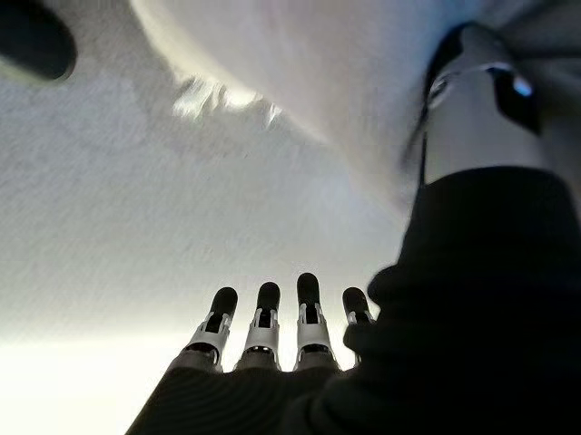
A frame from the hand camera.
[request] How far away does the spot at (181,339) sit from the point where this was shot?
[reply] 0.417 m
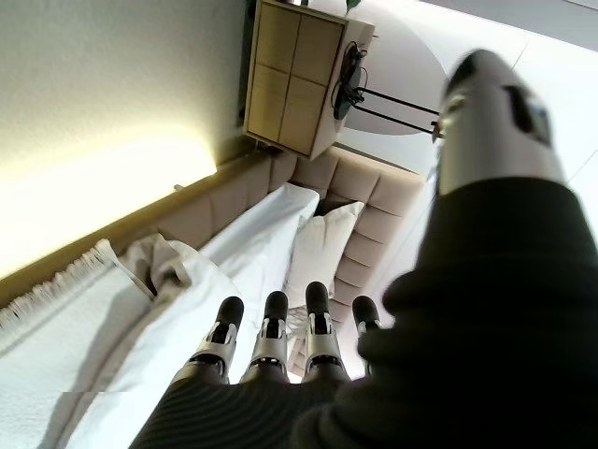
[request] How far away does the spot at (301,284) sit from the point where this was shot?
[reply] 1.471 m
